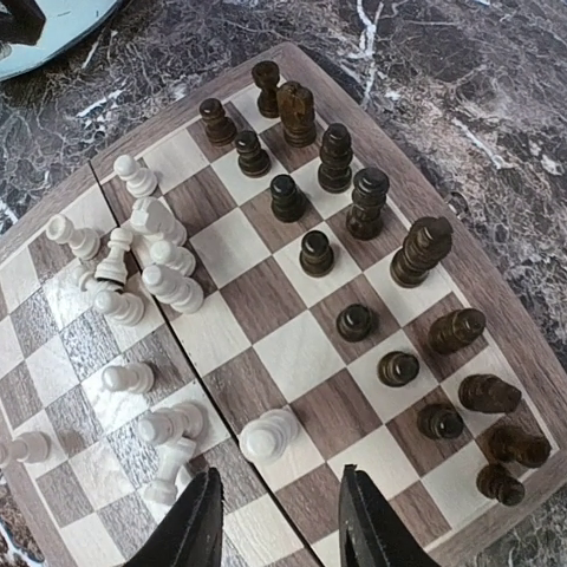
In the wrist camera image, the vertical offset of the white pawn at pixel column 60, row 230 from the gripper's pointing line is 36 mm up.
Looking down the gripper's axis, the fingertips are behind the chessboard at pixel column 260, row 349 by 87 mm.
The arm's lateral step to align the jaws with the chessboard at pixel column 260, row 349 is 9 mm left.
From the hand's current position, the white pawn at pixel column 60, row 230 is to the left.
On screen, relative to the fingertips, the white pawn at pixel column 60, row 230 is higher.
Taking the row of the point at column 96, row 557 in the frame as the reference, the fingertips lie above it.
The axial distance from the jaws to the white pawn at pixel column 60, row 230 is 104 mm.
